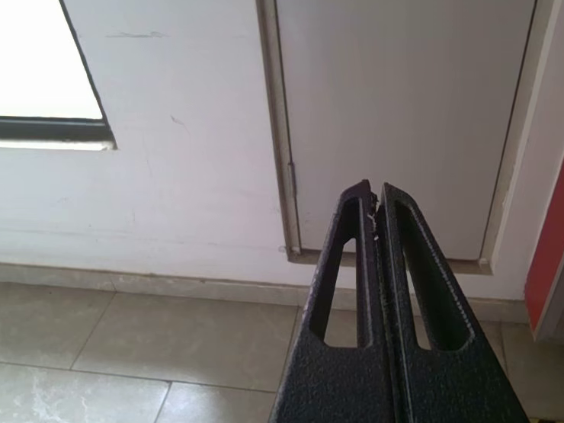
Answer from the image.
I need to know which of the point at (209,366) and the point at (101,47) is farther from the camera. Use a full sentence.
In terms of distance to the camera, between the point at (209,366) and the point at (101,47) the larger belongs to the point at (209,366).
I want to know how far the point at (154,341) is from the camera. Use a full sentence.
The range from the camera to the point at (154,341) is 1.50 metres.
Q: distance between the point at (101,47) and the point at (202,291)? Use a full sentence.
The 3D distance between the point at (101,47) and the point at (202,291) comes to 0.77 metres.
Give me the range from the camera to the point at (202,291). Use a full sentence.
The point at (202,291) sits 1.58 metres from the camera.
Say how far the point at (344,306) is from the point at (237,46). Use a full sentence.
Going straight from the point at (344,306) to the point at (237,46) covers 0.82 metres.
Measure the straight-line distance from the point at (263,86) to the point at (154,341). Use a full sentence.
As the crow flies, the point at (263,86) to the point at (154,341) is 0.84 metres.
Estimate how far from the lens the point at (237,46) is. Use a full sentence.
The z-distance from the camera to the point at (237,46) is 1.06 metres.
